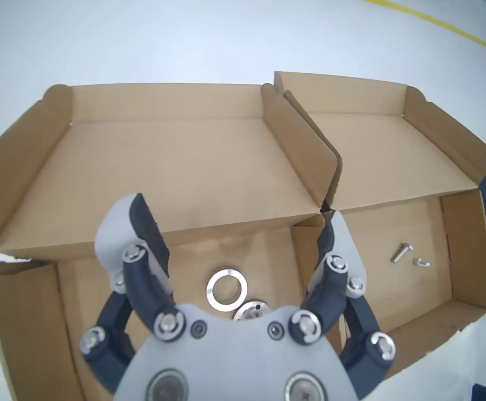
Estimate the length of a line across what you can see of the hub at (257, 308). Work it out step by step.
Actual size: about 4.5 cm
Edge pixels: (235, 312), (269, 306)
Size in pixels = sqrt((269 - 235)^2 + (312 - 306)^2) = 35 px
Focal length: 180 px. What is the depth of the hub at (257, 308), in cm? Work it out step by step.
Depth = focal length * actual size / size in pixels = 180 * 4.5 / 35 = 23.1 cm
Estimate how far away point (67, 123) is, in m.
0.249
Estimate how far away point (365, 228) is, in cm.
28.3
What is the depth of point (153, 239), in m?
0.093
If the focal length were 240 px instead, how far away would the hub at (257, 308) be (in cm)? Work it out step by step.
Depth = focal length * actual size / size in pixels = 240 * 4.5 / 35 = 30.9 cm
